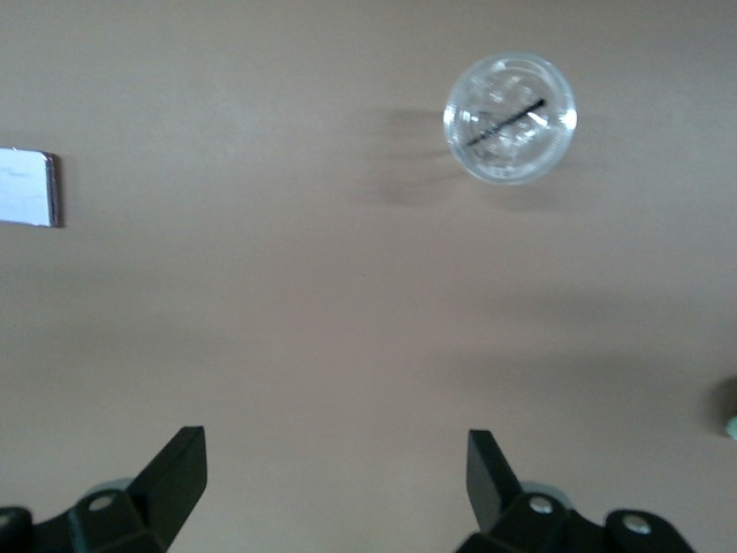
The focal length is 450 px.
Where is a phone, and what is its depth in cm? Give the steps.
Location: (27, 188)
Edges: (29, 150), (29, 225)
Span in the image = 225 - 150 = 75 px
Physical span ≈ 8.7 cm
Depth = focal length * physical span / span in the image = 450 * 8.7 / 75 = 52.2 cm
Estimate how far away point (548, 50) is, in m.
0.46
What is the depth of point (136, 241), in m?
0.54
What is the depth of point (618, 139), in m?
0.47
